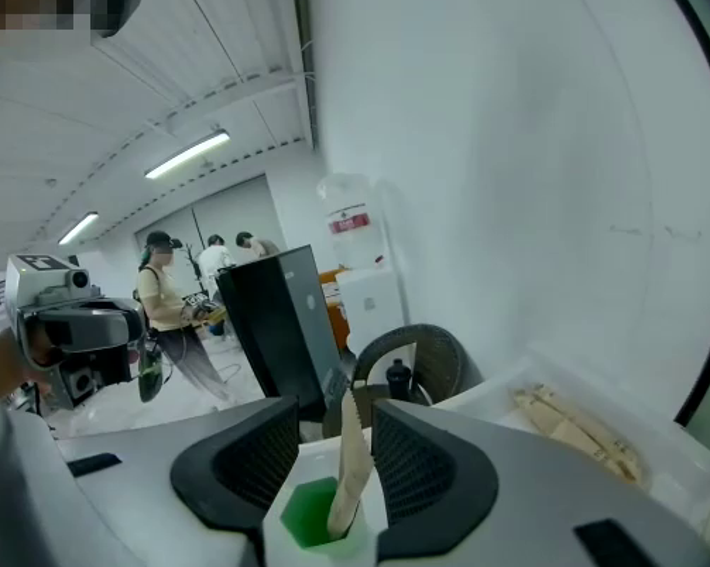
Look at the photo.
What's the difference between how far pixel (188, 232) is and how far pixel (397, 322) is from the camera?
=> About 2236 mm.
From pixel (188, 232), how far is pixel (395, 172)?
=> About 4185 mm, straight-line.
Calculate the distance from pixel (339, 325) to pixel (514, 196).
=> 1691 mm
Depth of pixel (514, 196) from the viewer?
=> Its depth is about 310 mm.
Depth reading at pixel (339, 325)?
=> Around 1867 mm.
Next: depth of pixel (257, 155) minus depth of pixel (530, 295).
=> Looks like 2856 mm.
More than 400 mm between the camera and pixel (395, 172)? Reply YES or NO.
=> YES
